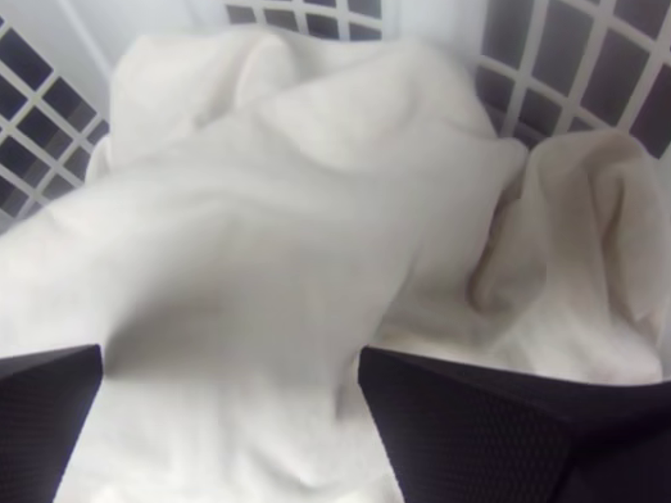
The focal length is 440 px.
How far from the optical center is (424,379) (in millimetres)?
85

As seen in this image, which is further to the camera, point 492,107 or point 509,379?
point 492,107

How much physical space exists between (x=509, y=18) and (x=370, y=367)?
117 millimetres

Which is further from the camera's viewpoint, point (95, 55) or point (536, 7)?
point (95, 55)

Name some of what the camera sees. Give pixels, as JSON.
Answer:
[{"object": "white cloth", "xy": [261, 239]}]

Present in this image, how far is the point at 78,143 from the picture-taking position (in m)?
0.22

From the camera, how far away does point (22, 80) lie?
17.1 cm

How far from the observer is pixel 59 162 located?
21.1cm

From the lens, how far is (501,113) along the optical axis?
16.2 cm

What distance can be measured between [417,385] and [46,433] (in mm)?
75

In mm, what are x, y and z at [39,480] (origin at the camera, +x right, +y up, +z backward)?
(-54, -46, -63)

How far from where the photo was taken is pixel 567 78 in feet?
0.43

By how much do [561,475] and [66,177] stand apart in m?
0.26

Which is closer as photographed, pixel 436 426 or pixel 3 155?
pixel 436 426

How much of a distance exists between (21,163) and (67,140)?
0.03 m

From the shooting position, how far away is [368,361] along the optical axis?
111mm

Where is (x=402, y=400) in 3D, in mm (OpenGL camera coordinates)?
(16, -32, -93)

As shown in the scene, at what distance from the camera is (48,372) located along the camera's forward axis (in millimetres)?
70
